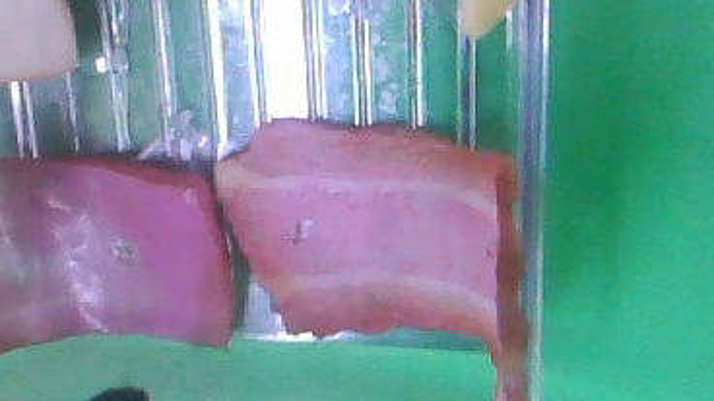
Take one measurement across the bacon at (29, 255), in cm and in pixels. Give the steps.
Real size ~ 4.1 cm
Endpoints: (12, 159), (46, 342)
Size in pixels = sqrt((46 - 12)**2 + (342 - 159)**2) = 186 px
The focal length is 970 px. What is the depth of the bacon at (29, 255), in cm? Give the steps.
Distance from the camera = focal length * real size / size in pixels = 970 * 4.1 / 186 = 21.4 cm
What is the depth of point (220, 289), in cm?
21.4
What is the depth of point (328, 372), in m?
0.231
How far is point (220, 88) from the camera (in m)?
0.212
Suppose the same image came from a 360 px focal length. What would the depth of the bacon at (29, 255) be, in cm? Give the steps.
Distance from the camera = focal length * real size / size in pixels = 360 * 4.1 / 186 = 7.9 cm
